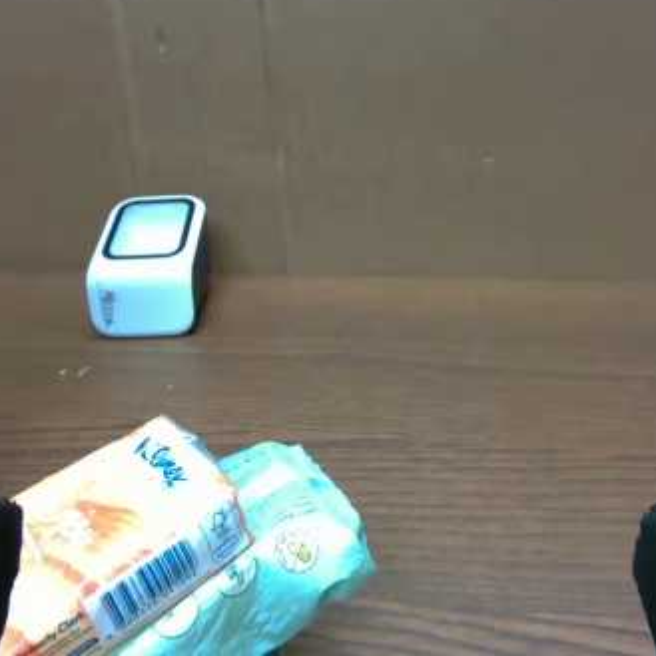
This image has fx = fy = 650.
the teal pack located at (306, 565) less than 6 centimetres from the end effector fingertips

No.

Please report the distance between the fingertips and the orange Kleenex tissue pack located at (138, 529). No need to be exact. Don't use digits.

Ten centimetres.

